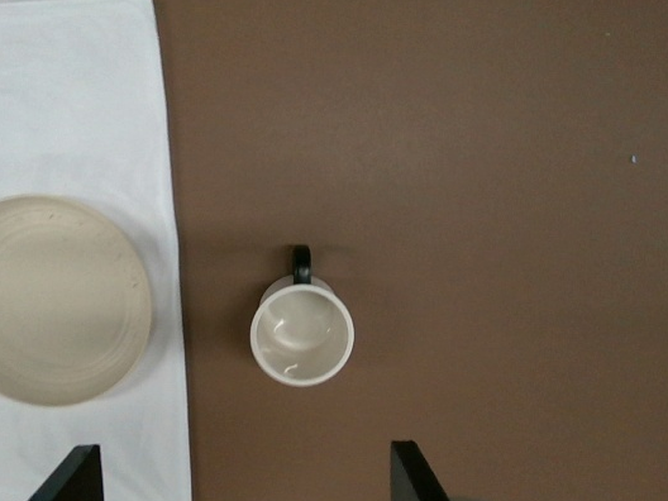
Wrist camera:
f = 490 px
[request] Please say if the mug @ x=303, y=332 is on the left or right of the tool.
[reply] Right
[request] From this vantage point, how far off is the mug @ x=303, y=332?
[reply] 529 mm
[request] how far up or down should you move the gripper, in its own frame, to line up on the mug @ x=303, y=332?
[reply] Down 46 mm
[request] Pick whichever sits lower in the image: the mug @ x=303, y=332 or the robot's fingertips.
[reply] The robot's fingertips
